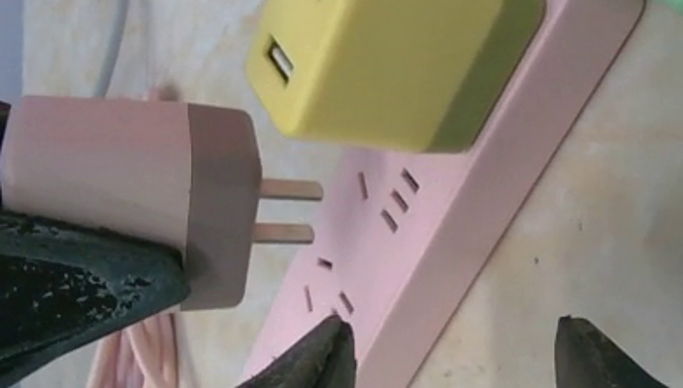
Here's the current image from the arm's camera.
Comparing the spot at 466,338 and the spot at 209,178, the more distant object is the spot at 466,338.
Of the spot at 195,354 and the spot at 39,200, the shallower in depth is the spot at 39,200.
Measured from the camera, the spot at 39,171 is 15 centimetres away.
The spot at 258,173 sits 16 centimetres from the camera.
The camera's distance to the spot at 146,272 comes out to 16 centimetres.
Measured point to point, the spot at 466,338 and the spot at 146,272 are 9 centimetres apart.
